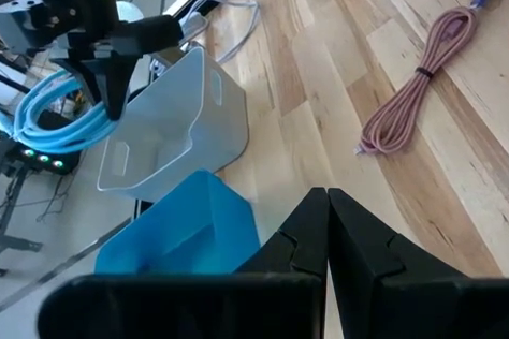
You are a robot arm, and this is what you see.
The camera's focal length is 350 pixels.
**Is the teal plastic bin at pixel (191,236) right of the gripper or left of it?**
left

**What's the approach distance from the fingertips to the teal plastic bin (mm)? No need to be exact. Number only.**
256

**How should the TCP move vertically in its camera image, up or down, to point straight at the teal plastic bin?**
down

